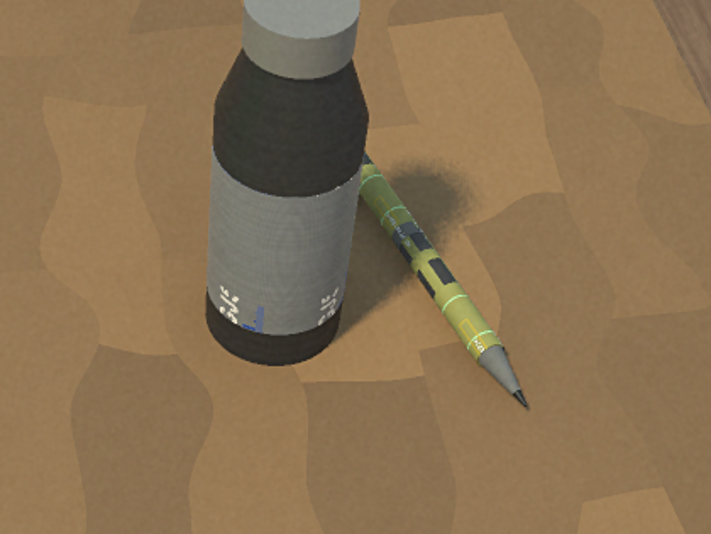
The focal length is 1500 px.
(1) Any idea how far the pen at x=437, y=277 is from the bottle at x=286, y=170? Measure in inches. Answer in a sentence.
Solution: My estimate is 3.8 inches.
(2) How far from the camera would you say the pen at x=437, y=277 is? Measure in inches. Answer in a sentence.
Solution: The pen at x=437, y=277 sits about 18.9 inches away.
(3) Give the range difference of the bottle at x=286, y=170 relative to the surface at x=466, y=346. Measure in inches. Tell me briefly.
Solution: Approximately -2.7 inches.
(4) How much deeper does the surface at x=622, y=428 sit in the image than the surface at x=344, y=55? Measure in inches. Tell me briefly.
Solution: 2.8 inches behind.
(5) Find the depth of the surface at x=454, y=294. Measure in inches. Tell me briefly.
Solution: 18.7 inches from the camera.
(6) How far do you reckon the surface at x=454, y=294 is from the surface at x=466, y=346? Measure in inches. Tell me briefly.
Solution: 0.7 inches or so.
